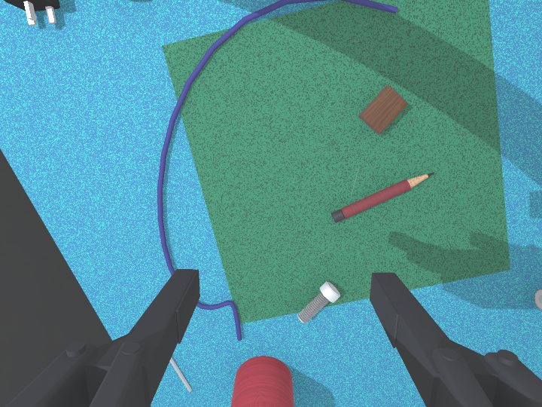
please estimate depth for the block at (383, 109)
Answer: 380 millimeters
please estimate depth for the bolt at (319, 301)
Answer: 432 millimeters
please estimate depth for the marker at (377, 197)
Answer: 405 millimeters
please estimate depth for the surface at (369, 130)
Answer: 401 millimeters
